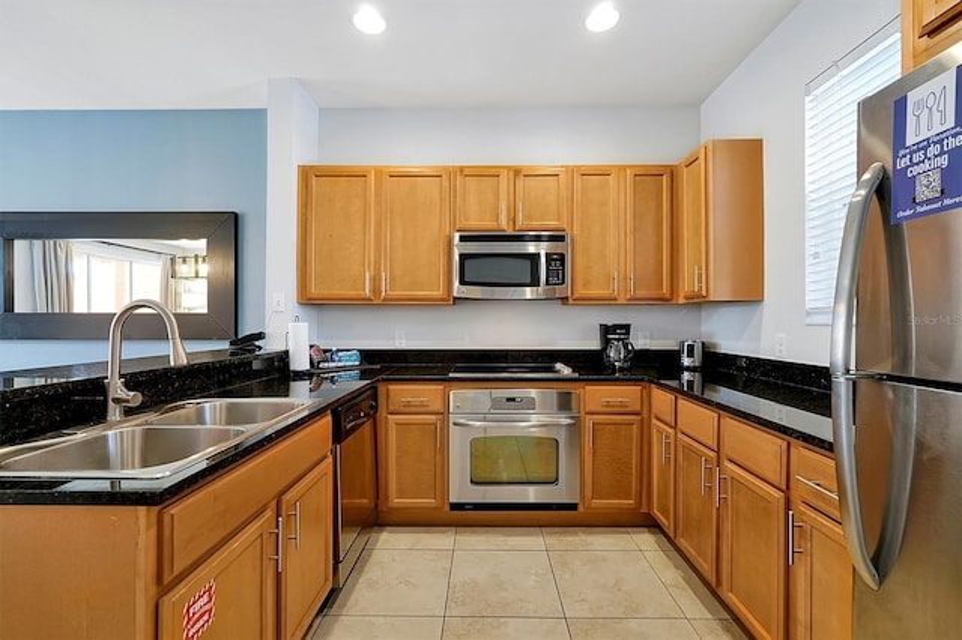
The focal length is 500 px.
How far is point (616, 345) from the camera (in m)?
3.386
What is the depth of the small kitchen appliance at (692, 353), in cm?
324.2
